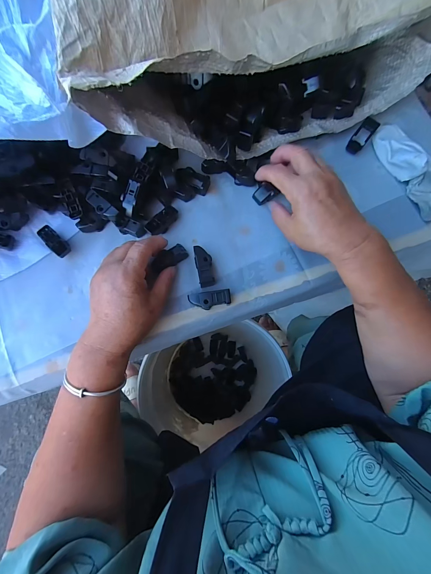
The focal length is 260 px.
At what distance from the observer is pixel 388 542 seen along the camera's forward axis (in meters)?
0.169

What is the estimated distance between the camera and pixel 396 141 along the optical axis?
36.7 centimetres

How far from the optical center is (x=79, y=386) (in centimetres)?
24.9

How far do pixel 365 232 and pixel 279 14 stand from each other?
26.1cm

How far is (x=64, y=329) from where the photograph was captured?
304mm

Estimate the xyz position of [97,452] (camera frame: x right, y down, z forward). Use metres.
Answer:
(-0.114, 0.160, 0.252)

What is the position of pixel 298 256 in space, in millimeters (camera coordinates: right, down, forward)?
(108, -40, 340)

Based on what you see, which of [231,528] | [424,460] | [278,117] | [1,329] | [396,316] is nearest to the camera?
[424,460]

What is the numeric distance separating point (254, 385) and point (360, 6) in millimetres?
761

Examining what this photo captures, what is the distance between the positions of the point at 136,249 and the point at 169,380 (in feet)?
1.864

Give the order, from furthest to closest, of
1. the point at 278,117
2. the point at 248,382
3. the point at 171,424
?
the point at 248,382, the point at 171,424, the point at 278,117

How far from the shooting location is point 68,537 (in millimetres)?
215

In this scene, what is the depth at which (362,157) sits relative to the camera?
0.381m

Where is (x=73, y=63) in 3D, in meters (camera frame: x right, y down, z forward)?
(-0.119, -0.187, 0.218)

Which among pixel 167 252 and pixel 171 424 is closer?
pixel 167 252

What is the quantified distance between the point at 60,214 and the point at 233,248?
0.751 ft

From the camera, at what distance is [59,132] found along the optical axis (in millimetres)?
242

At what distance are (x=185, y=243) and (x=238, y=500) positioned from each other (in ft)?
0.886

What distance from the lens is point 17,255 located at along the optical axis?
32.5 cm

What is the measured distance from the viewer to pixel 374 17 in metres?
0.288

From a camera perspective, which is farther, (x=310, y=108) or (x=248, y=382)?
(x=248, y=382)

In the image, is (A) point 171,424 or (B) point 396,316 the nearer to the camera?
(B) point 396,316

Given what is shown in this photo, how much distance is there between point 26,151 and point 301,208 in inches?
12.33
